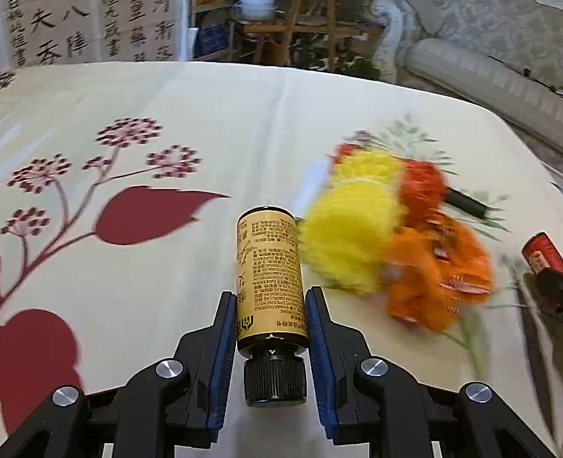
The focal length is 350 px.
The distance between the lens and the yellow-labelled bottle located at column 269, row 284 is 0.113m.
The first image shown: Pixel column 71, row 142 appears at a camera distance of 0.254m.
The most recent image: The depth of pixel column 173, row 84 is 0.352m.
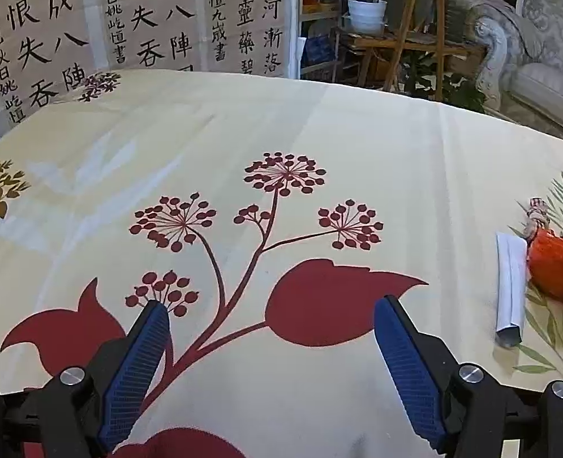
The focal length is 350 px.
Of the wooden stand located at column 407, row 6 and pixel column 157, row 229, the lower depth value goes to pixel column 157, row 229.
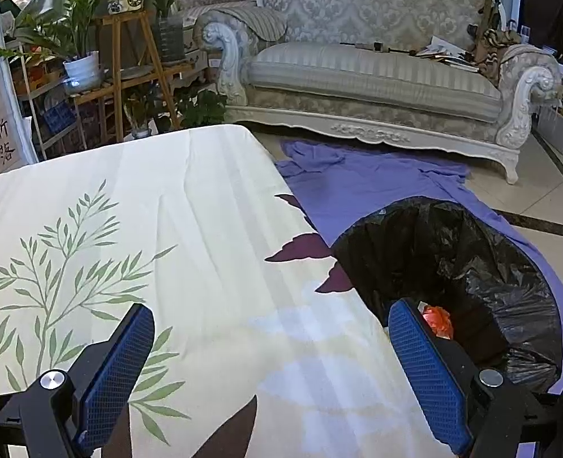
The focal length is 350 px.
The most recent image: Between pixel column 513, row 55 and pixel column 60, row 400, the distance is 1.887m.
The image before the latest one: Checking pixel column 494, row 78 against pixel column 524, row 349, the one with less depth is pixel column 524, row 349.
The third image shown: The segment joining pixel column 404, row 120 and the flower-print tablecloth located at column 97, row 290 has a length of 1.614m.
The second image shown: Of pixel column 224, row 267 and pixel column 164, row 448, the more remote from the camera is pixel column 224, row 267.
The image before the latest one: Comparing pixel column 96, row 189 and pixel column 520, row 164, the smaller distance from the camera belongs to pixel column 96, row 189.
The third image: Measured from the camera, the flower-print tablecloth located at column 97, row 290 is 0.224m away.
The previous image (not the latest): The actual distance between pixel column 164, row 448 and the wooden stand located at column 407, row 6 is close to 1.383m.
